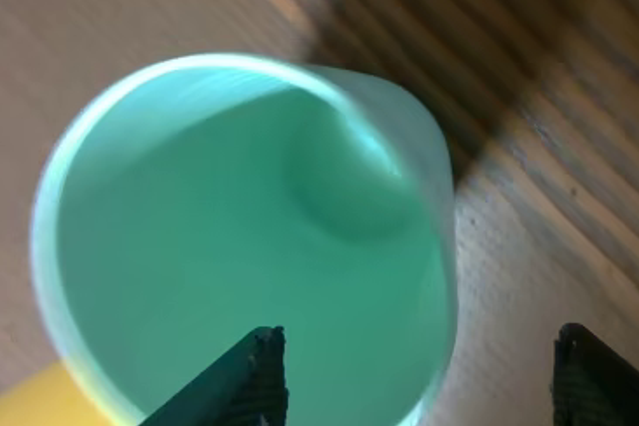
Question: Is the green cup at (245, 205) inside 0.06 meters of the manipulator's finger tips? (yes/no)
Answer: No

